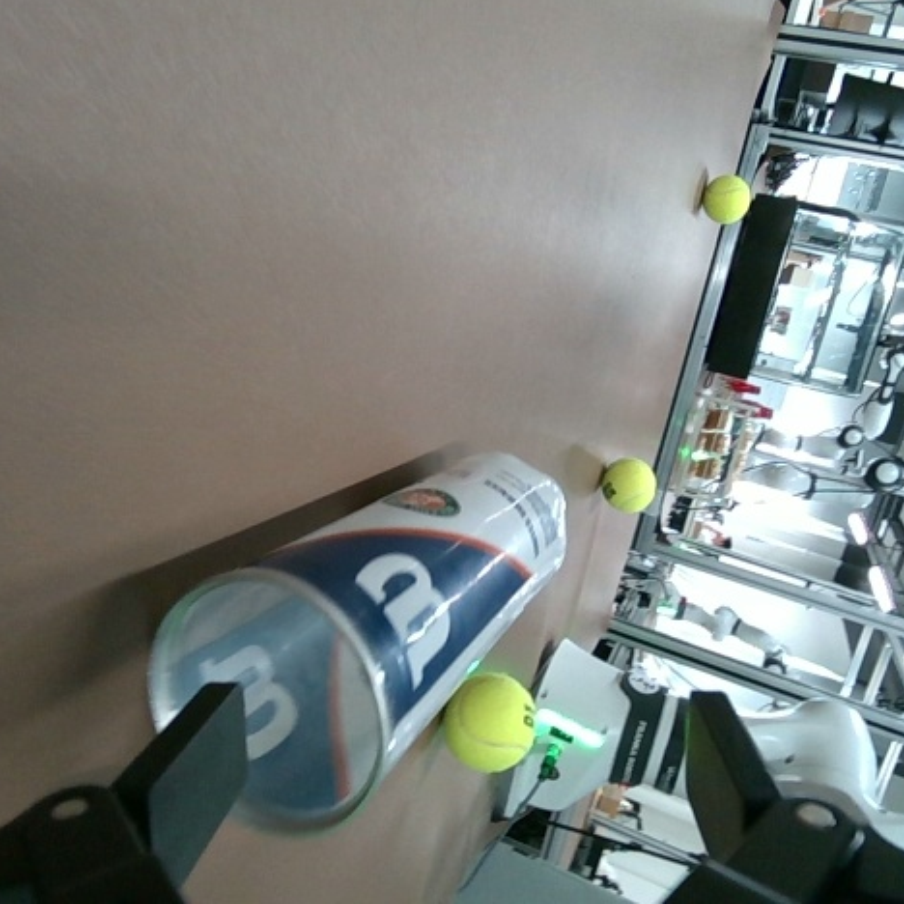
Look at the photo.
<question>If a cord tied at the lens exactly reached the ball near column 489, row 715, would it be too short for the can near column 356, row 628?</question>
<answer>No</answer>
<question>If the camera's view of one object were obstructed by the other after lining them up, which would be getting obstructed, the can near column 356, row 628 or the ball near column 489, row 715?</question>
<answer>The ball</answer>
